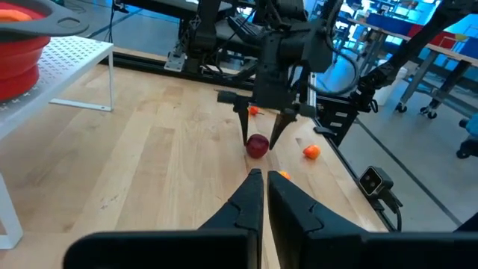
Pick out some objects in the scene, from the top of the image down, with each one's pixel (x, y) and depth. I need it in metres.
1. blue storage bin: [392, 25]; 3.676 m
2. red collapsible colander: [27, 26]; 0.180 m
3. white metal rack: [64, 60]; 0.335 m
4. small orange pepper: [311, 152]; 0.518 m
5. small black camera: [373, 179]; 0.447 m

